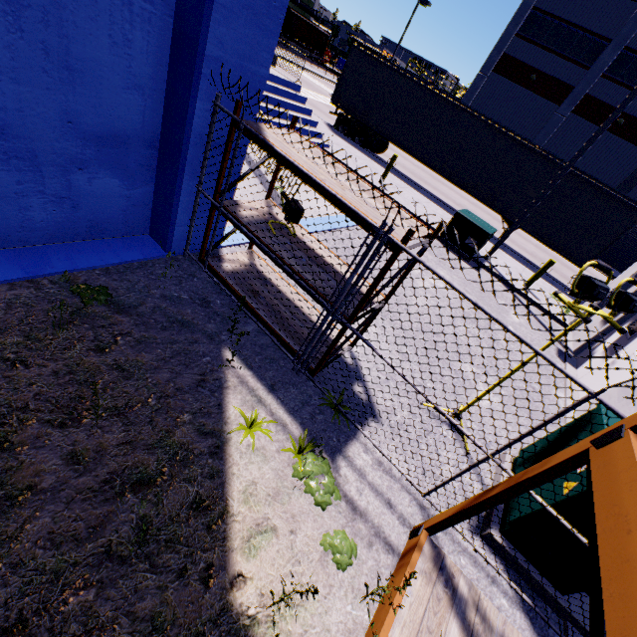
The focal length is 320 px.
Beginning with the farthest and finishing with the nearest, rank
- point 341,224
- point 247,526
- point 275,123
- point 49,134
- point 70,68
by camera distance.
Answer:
point 275,123, point 341,224, point 49,134, point 70,68, point 247,526

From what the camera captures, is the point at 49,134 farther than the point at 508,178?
No

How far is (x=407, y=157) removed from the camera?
2470 centimetres

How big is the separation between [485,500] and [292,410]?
6.75 ft

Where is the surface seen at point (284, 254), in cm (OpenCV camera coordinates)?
(-44, -82, 406)

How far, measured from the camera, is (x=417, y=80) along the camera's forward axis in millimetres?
15133

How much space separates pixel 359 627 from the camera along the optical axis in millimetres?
2551

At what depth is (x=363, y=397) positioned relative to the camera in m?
4.37

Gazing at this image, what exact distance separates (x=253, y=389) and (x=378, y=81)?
59.8ft

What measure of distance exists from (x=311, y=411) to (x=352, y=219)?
7.39 ft

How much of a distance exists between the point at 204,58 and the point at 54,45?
1.27 m

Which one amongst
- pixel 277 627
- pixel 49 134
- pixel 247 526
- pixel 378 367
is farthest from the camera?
pixel 378 367

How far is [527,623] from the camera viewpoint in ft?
10.3

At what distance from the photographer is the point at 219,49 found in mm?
3295

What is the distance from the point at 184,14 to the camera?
125 inches

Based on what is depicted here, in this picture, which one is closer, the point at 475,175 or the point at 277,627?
the point at 277,627

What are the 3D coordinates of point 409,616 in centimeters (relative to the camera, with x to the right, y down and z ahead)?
(73, 239, 256)

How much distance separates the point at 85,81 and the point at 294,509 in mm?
4571

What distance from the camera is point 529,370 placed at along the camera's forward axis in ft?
23.4

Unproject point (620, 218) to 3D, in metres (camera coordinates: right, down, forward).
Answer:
(11.86, -3.93, 12.50)

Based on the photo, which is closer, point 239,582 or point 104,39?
point 239,582

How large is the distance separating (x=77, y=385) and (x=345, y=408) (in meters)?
2.83

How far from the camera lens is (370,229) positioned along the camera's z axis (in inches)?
123
